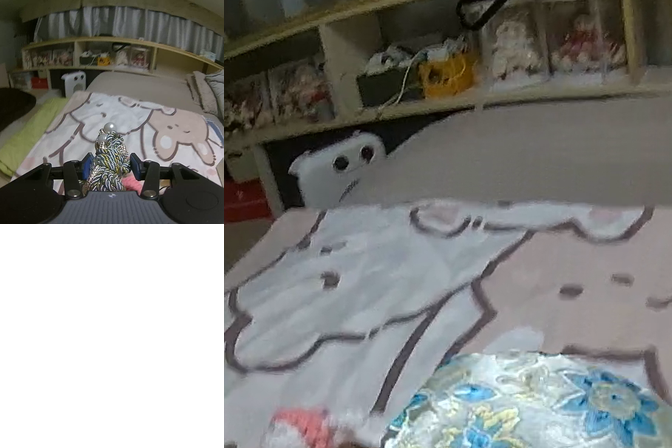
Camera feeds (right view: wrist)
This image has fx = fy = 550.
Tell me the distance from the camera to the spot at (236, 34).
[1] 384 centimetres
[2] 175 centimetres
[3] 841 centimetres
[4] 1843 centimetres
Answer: [2]
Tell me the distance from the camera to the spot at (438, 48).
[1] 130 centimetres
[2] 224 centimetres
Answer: [1]
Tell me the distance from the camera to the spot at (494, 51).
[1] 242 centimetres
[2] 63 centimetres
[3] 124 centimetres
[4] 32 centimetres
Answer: [3]
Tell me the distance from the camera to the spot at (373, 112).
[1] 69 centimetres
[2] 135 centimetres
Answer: [2]
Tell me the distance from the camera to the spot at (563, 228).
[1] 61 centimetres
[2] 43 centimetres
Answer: [1]
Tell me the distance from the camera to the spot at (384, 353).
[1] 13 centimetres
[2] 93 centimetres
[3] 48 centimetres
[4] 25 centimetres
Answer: [3]
